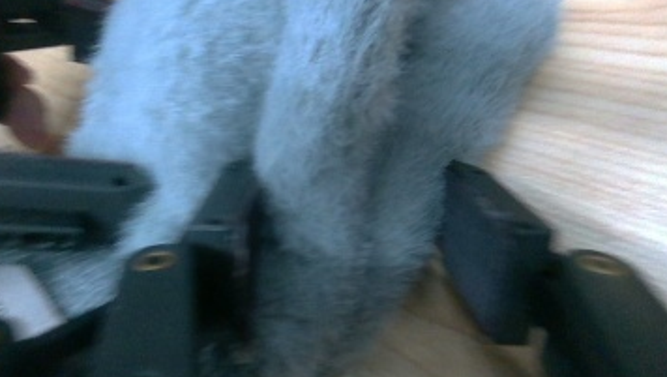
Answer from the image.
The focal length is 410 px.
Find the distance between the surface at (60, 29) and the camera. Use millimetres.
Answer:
134 mm.
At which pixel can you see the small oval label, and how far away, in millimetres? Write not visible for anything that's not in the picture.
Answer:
not visible
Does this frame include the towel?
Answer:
Yep.
